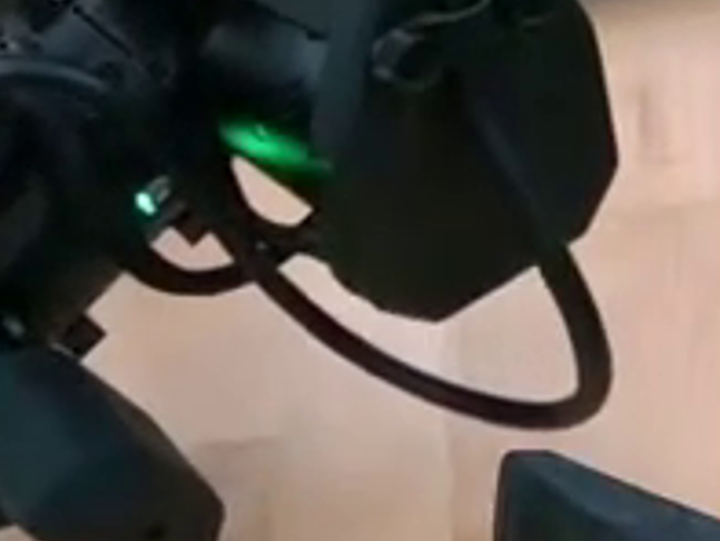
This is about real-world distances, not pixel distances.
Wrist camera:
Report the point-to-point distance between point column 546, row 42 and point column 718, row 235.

Going straight from point column 546, row 42 to point column 718, row 235 covers 167 mm.

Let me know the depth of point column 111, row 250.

The camera's distance to point column 111, row 250 comes out to 262 mm.

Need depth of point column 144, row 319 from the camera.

Looking through the camera, point column 144, row 319 is about 397 mm away.

